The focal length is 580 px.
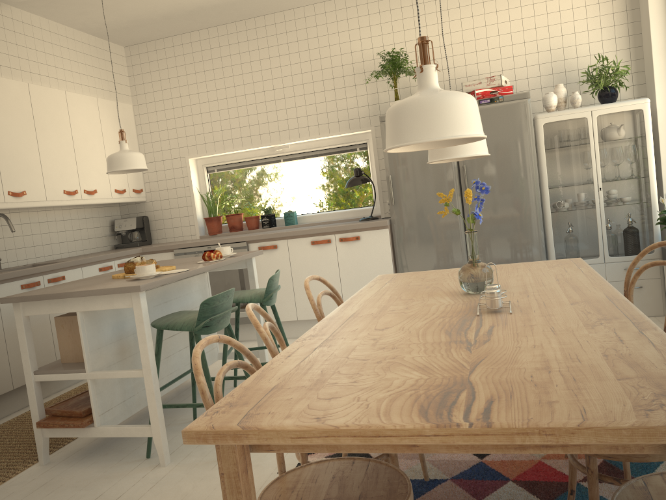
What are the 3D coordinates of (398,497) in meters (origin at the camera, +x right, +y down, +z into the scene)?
(0.15, 0.59, 1.36)

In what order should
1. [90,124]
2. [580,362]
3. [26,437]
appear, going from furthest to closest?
[90,124] > [26,437] > [580,362]

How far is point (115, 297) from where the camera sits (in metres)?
2.67

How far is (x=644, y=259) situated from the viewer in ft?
13.9

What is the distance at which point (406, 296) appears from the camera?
6.78ft

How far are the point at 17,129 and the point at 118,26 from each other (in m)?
1.41

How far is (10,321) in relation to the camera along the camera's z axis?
381 centimetres

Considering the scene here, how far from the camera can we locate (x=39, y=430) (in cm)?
286

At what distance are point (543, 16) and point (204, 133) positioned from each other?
317cm

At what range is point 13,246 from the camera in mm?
4578

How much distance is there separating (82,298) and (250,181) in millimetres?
3109

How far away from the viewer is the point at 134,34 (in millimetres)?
5380

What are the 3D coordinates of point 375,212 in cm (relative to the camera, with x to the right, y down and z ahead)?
(39, -31, 534)

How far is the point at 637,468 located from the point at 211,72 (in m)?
4.75

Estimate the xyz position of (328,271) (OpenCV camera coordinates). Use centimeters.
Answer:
(-4, 22, 479)

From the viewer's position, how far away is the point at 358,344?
1.47 meters

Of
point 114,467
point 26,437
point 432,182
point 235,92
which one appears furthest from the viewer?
point 235,92

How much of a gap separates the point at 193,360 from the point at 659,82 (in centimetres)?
427

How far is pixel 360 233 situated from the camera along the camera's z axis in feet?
15.3

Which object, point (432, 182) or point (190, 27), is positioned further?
point (190, 27)

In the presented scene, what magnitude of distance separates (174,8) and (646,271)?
4.28 m

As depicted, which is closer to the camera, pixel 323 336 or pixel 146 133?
pixel 323 336

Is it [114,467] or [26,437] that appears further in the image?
[26,437]
